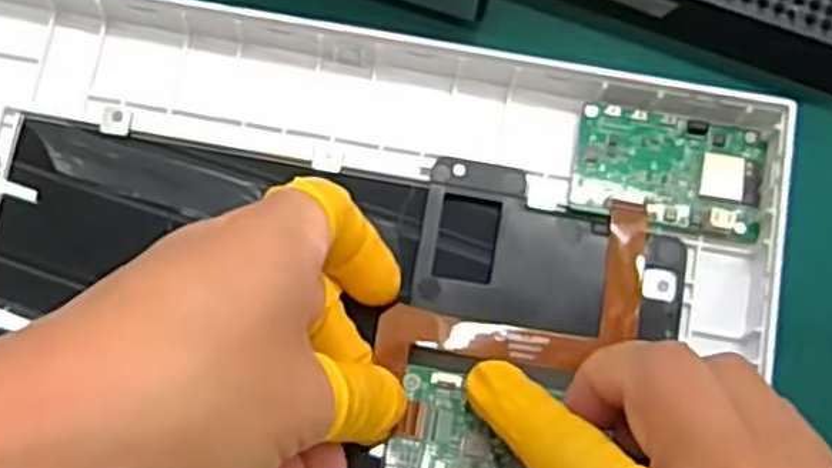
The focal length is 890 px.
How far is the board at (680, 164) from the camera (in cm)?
30.3
